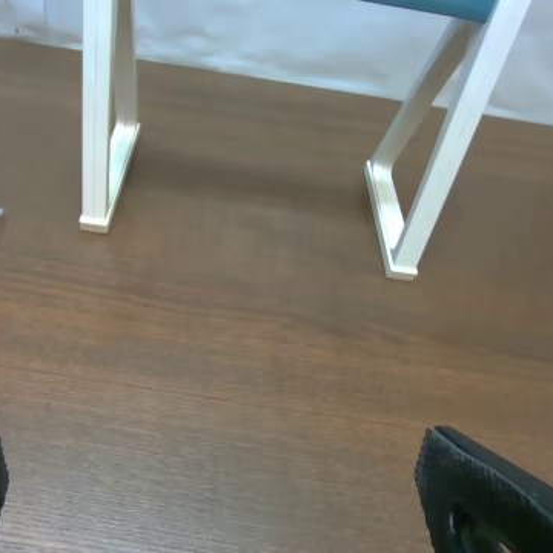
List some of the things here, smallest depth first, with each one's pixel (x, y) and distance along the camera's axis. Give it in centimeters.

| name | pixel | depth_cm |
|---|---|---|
| white stand | [484, 48] | 35.1 |
| white stand | [111, 126] | 53.9 |

